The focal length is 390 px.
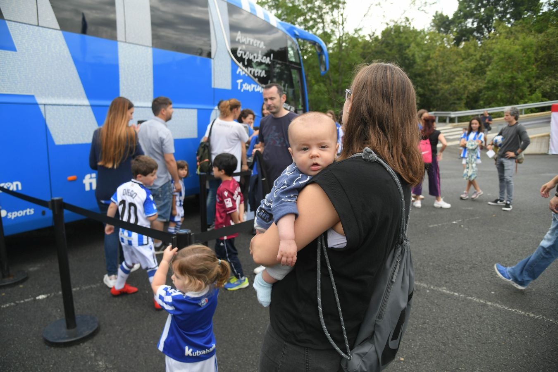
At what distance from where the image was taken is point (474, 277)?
4.61m

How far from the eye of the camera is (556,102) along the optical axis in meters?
4.09

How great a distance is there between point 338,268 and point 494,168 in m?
15.5

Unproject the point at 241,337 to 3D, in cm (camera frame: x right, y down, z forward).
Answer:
(-32, 130, 332)

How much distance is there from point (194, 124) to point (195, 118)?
11cm

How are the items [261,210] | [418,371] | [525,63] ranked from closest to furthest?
[261,210], [418,371], [525,63]

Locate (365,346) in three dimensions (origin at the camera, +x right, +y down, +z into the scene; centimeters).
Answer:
(32, 60, 142)

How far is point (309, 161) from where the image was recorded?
145 centimetres

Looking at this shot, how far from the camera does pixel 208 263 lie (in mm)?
2297

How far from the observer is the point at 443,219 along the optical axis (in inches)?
285

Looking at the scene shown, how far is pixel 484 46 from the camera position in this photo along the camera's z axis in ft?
25.5

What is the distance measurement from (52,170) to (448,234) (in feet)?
19.2

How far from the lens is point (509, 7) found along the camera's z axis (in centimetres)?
452

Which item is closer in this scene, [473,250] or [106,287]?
[106,287]

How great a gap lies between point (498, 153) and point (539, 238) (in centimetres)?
253

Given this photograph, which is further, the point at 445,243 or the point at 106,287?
the point at 445,243

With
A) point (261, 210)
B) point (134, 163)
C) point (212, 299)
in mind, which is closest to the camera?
point (261, 210)

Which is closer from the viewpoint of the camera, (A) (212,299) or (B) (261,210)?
(B) (261,210)

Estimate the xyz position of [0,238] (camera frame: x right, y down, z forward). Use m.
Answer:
(-2.89, 0.55, 4.01)

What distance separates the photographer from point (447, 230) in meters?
6.54

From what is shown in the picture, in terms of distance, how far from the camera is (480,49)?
912cm

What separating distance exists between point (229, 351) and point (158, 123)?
3074 mm

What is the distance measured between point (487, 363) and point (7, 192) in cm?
463
